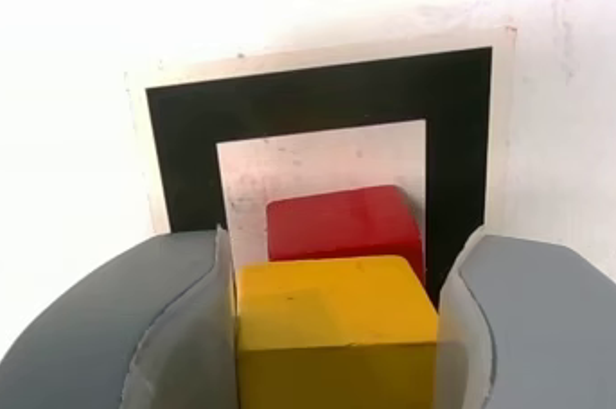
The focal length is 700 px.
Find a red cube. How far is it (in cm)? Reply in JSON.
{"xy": [345, 225], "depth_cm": 19.0}
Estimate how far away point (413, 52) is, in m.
0.194
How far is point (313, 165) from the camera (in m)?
0.210
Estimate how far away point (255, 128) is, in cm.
20.5
